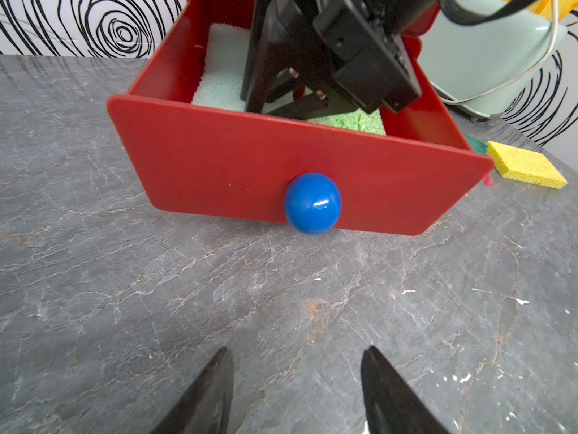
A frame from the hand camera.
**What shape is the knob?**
round, like a ball

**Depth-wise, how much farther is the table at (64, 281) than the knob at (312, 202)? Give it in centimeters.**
Depth difference is 6.8 cm.

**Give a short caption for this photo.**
Robot arm reaching into a red drawer

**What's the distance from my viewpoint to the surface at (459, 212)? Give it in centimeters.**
31.9 cm.

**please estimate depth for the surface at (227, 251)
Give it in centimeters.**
About 22.1 cm.

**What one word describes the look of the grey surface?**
marbled

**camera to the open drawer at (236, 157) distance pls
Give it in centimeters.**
Roughly 12.0 cm from the viewpoint.

